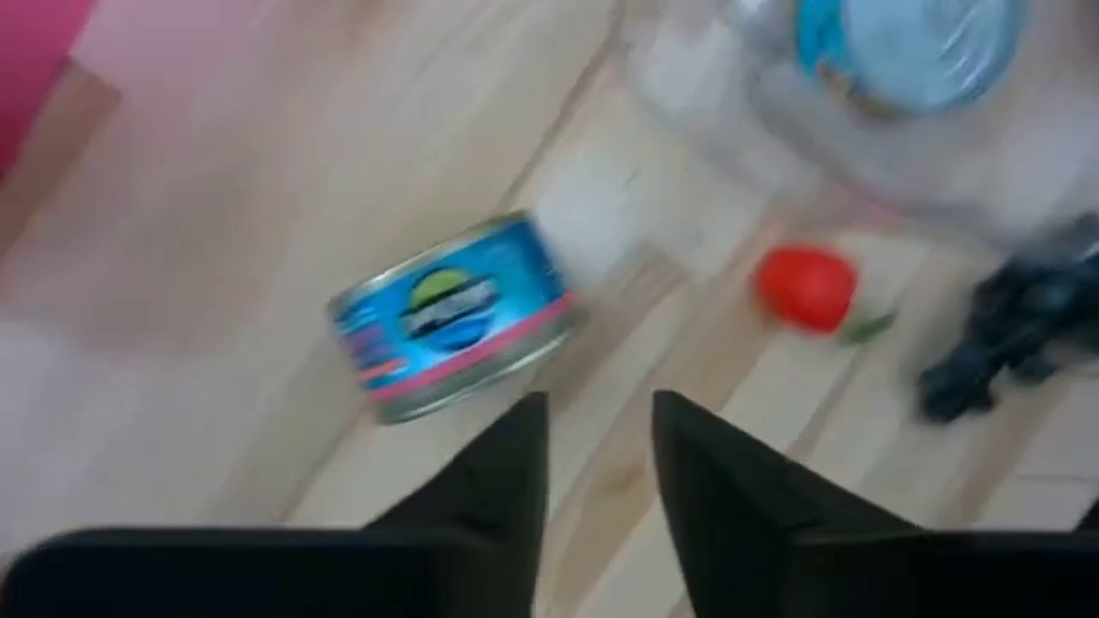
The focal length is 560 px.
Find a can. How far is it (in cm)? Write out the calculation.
Position in the image: (443, 323)
Edge pixels: (356, 367), (556, 267)
Span in the image = √((556 - 356)² + (367 - 267)²) = 224 px
Physical span ≈ 7.1 cm
Distance from the camera = focal length × physical span / span in the image = 560 × 7.1 / 224 = 17.8 cm
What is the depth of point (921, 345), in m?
0.286
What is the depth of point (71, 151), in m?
0.212
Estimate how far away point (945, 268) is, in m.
0.282
